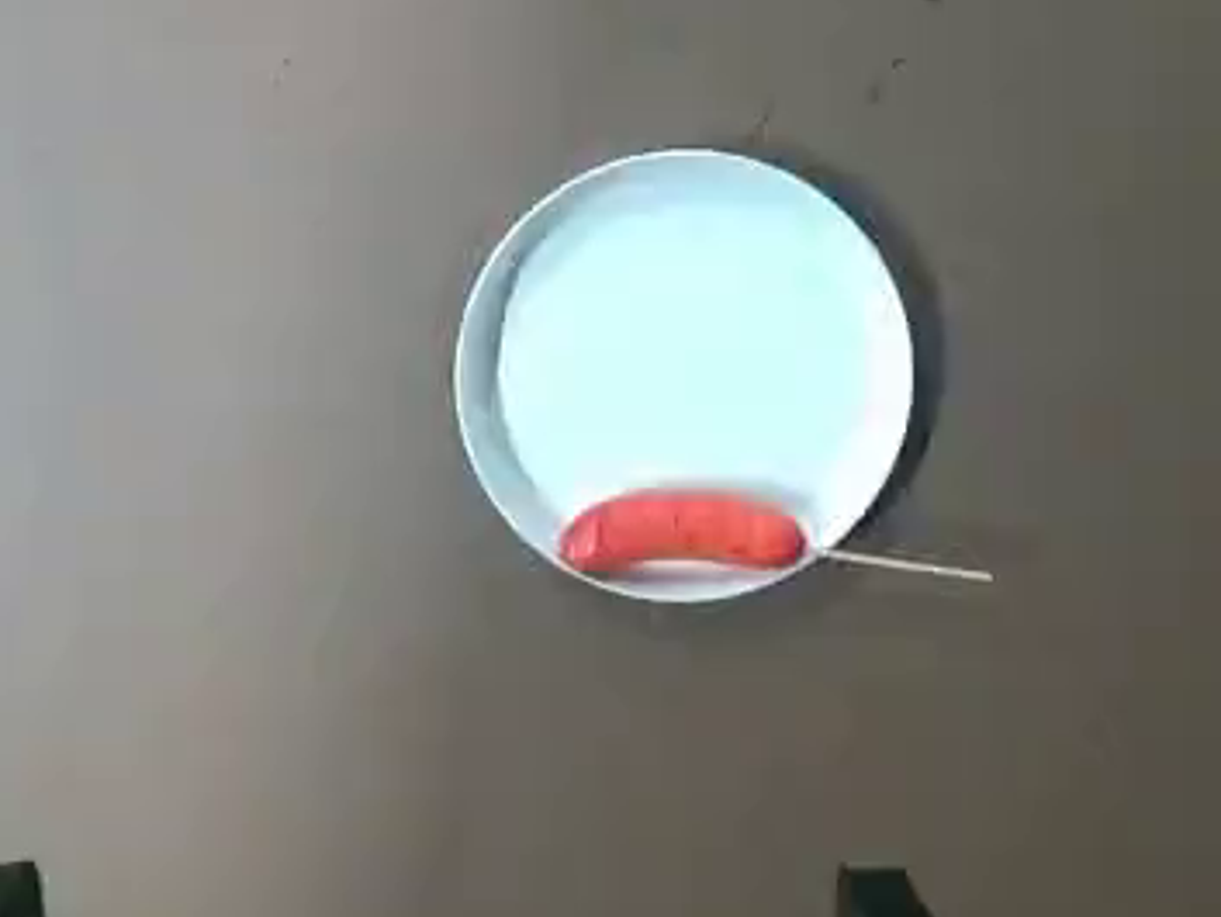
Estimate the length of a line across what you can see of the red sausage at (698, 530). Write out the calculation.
Actual size ≈ 9.4 cm
Opposite edges: (564, 534), (800, 528)
Size in pixels = √((800 − 564)² + (534 − 528)²) = 236 px
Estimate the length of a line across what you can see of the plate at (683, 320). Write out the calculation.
Actual size ≈ 18.2 cm
Opposite edges: (456, 374), (907, 333)
Size in pixels = √((907 − 456)² + (374 − 333)²) = 453 px
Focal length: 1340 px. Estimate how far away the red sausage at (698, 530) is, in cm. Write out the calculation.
Distance = focal length × actual size / size in pixels = 1340 × 9.4 / 236 = 53.4 cm
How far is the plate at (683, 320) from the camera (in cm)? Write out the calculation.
Distance = focal length × actual size / size in pixels = 1340 × 18.2 / 453 = 53.8 cm
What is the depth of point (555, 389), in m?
0.558
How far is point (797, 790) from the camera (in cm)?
58.3
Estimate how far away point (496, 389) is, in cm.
55.9
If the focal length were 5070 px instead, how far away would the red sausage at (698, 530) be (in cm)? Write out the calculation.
Distance = focal length × actual size / size in pixels = 5070 × 9.4 / 236 = 201.9 cm
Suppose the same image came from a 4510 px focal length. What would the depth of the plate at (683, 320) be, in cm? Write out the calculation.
Distance = focal length × actual size / size in pixels = 4510 × 18.2 / 453 = 181.2 cm
